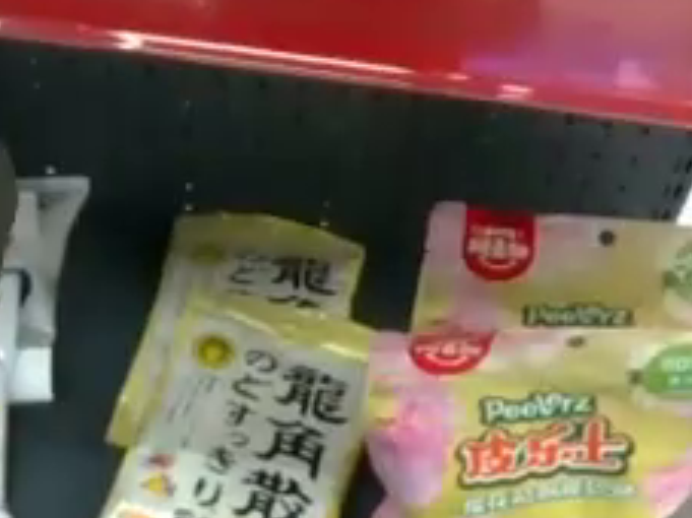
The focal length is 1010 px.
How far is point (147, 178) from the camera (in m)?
0.718
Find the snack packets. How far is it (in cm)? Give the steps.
Location: (257, 409)
Edges: (151, 420), (346, 481)
Span in pixels = sqrt((346 - 151)^2 + (481 - 420)^2) = 204 px
Physical span: about 11.9 cm
Depth = focal length * physical span / span in pixels = 1010 * 11.9 / 204 = 58.9 cm
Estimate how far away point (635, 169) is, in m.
0.690
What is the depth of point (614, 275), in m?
0.491
